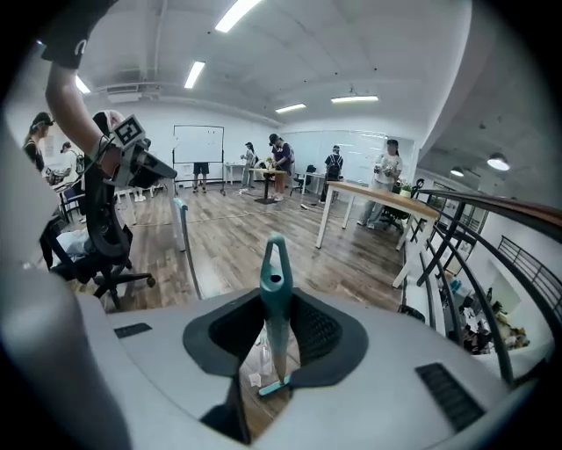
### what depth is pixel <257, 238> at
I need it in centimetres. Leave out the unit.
156.0

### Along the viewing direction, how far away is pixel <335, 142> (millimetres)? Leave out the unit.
4004

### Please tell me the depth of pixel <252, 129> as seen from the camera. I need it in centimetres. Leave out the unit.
471.3

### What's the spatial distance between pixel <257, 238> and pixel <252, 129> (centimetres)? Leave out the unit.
516.5

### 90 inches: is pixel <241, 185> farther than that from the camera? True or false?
true

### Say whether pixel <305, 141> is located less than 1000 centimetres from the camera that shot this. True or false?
true

